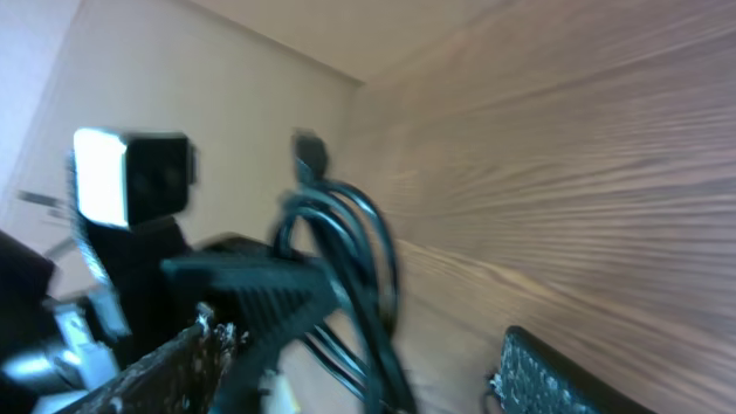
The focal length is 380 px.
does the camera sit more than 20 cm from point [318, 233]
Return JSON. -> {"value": false}
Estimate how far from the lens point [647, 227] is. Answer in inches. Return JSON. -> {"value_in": 12}
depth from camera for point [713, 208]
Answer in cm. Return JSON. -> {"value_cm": 26}
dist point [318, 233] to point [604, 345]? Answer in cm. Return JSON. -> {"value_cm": 27}
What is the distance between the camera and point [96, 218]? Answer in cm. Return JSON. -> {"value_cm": 16}
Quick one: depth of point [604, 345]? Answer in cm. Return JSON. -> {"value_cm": 30}
